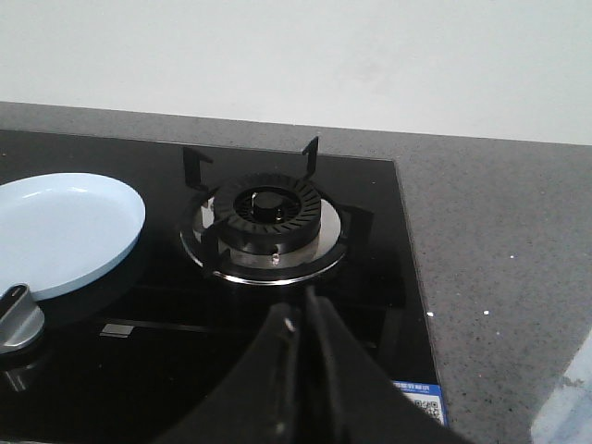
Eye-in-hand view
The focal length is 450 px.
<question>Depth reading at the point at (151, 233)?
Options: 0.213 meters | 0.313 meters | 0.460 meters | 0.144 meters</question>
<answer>0.460 meters</answer>
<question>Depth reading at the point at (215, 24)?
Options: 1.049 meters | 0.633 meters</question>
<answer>0.633 meters</answer>
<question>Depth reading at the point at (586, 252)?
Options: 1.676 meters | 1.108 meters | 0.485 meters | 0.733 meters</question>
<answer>0.485 meters</answer>
